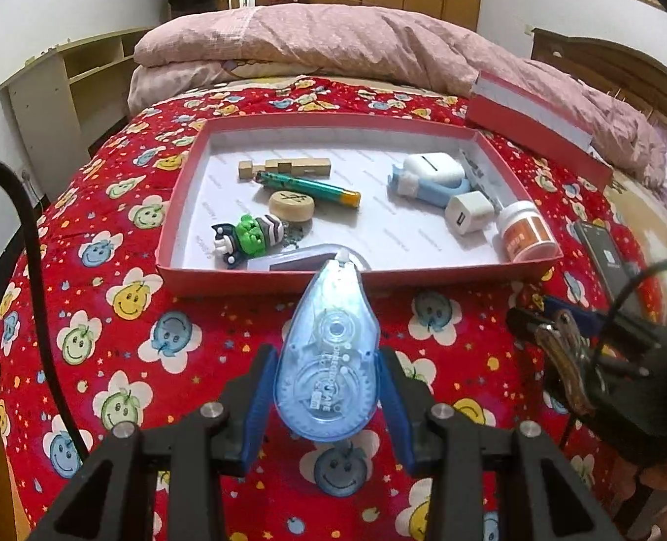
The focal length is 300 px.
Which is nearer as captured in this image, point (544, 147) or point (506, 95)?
point (544, 147)

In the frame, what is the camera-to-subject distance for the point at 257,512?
109 mm

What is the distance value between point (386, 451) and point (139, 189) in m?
0.266

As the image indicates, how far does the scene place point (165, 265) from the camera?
6.11 inches

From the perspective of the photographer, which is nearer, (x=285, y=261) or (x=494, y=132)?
(x=285, y=261)

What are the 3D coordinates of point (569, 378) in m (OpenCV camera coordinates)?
(0.113, 0.051, 0.104)

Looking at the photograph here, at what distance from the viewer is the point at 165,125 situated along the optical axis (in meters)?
0.361

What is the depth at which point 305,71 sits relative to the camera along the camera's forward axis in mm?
617

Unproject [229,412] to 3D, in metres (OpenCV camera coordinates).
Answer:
(-0.030, 0.041, 0.076)

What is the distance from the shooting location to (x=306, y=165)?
0.237 meters

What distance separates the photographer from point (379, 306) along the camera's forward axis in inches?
7.14

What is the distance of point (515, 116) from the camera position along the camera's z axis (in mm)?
360

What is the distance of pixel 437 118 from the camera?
0.422 metres

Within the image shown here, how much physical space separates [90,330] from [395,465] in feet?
0.659

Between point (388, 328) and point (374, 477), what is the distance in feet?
0.281

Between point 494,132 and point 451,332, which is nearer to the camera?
point 451,332

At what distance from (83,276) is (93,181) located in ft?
0.422

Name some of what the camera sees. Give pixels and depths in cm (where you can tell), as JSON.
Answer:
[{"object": "red lid", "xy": [533, 121], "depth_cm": 34.7}, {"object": "clear blue correction tape dispenser", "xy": [328, 362]}, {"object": "shallow red box", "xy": [238, 284], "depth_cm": 15.8}, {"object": "phone", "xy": [601, 255]}]
